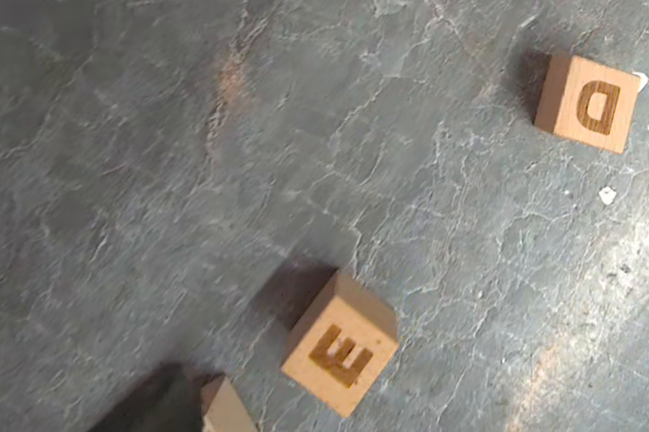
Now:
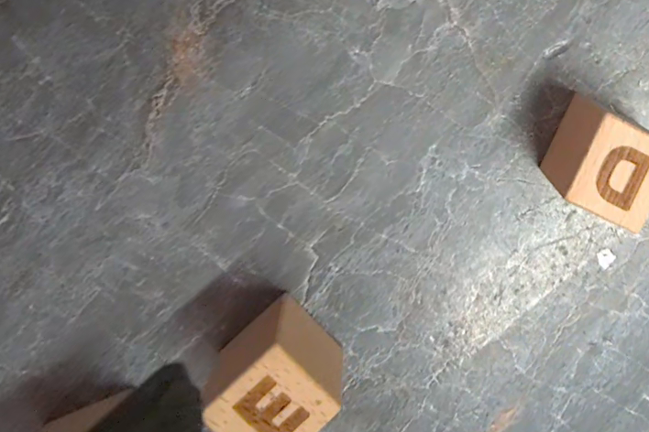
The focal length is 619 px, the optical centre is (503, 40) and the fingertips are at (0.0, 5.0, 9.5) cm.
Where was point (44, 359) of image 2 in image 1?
[147, 359]
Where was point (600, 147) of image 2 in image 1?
[574, 85]
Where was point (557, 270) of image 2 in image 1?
[568, 213]
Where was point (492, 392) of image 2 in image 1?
[532, 333]
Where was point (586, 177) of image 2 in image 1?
[566, 112]
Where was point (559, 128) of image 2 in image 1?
[543, 88]
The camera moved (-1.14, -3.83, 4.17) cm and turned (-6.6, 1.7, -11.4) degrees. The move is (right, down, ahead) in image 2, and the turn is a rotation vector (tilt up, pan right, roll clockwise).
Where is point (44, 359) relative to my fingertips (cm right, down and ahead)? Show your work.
In image 1: (147, 359)
Lens distortion: small
Without the rotation = (147, 359) rotated by (6.6, -1.7, 11.4) degrees = (91, 204)
Disparity in y = 204 - 359 = -155 px
Pixels from centre = 204 - 40 = 164 px
Depth = (focal length · move down - pixels from centre · move ahead) / disparity = (619 · (-3.83) - 164 · 4.17) / (-155) = (-2370.77 - 683.88) / (-155) = -3054.65 / (-155) = 19.7 cm
Right of the camera ≈ -14.7 cm
Down from the camera ≈ 9.6 cm
Offset = (right, down, depth) - fingertips = (-14.7, 9.6, 19.7) - (0.0, 5.0, 9.5) = (-14.7, 4.6, 10.2) cm
Between the fingers? no
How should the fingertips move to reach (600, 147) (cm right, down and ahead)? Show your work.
In image 1: (574, 85)
Lens distortion: small
Without the rotation = (574, 85) rotated by (6.6, -1.7, 11.4) degrees = (552, 25)
Disparity in y = 25 - 147 = -122 px
Pixels from centre = 25 - 40 = -15 px
Depth = (focal length · move down - pixels from centre · move ahead) / disparity = (619 · (-3.83) - (-15) · 4.17) / (-122) = (-2370.77 - (-62.55)) / (-122) = -2308.22 / (-122) = 18.9 cm
Right of the camera ≈ 3.0 cm
Down from the camera ≈ 3.1 cm
Offset = (right, down, depth) - fingertips = (3.0, 3.1, 18.9) - (0.0, 5.0, 9.5) = (3.0, -1.9, 9.4) cm
Between the fingers? no
